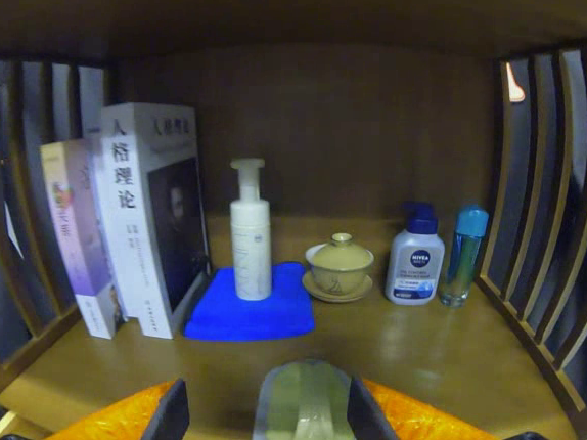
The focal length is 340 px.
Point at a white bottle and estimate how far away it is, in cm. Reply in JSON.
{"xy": [416, 255], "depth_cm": 35.2}
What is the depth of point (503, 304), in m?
0.34
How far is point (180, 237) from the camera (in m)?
0.36
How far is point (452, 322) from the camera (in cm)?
34.2
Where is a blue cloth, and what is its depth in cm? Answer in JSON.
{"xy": [230, 319], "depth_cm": 33.8}
